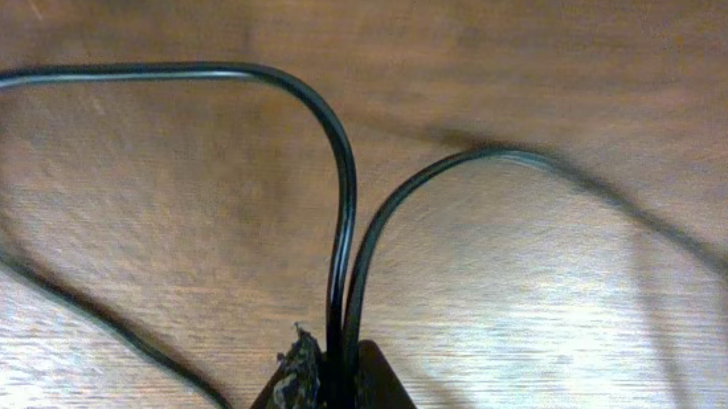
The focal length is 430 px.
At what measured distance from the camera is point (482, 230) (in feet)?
0.45

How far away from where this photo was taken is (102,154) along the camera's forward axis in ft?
0.39

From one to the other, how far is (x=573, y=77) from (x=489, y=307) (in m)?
0.08

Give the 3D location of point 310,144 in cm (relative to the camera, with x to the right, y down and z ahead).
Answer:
(-1.6, -1.7, 12.5)

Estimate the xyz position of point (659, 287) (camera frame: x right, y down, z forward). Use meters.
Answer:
(0.102, 0.029, 0.151)

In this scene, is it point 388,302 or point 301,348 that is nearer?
point 301,348

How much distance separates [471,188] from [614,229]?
2.03 inches

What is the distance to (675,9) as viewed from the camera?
127 millimetres

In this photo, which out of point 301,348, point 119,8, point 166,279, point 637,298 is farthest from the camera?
point 637,298

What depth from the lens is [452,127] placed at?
0.422 ft

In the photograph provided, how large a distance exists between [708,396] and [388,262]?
0.449ft

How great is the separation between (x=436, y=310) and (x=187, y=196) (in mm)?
87

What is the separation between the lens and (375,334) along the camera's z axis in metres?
0.14

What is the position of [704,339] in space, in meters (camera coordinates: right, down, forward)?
(0.123, 0.049, 0.159)

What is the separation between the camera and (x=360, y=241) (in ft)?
0.43

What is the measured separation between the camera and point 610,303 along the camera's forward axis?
0.494 ft

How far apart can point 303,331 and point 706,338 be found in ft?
0.48

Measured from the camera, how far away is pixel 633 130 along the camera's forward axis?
0.14 meters

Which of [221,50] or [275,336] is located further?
[275,336]

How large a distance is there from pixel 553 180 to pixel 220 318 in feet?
0.38

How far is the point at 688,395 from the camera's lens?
0.17 m

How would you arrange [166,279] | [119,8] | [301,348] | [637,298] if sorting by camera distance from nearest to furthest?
[301,348]
[119,8]
[166,279]
[637,298]

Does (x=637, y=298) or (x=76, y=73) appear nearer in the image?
(x=76, y=73)
